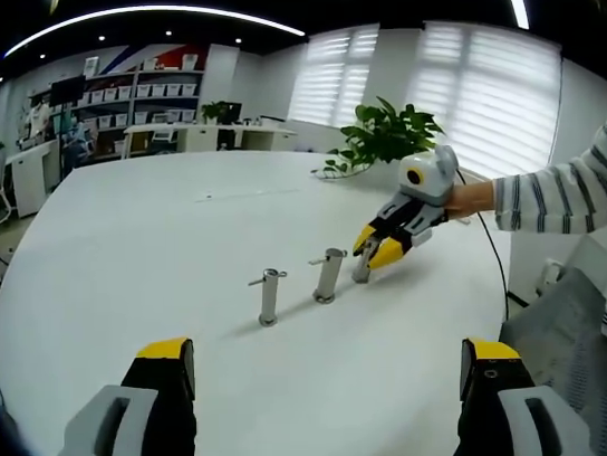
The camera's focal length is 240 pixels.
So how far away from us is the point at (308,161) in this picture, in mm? 1118 millimeters
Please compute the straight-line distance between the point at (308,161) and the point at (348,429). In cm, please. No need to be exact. 109 centimeters
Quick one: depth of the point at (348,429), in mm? 134 millimeters
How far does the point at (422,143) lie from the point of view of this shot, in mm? 744 millimeters
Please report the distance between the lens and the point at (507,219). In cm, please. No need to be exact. 27 centimeters
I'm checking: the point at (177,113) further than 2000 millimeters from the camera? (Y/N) Y
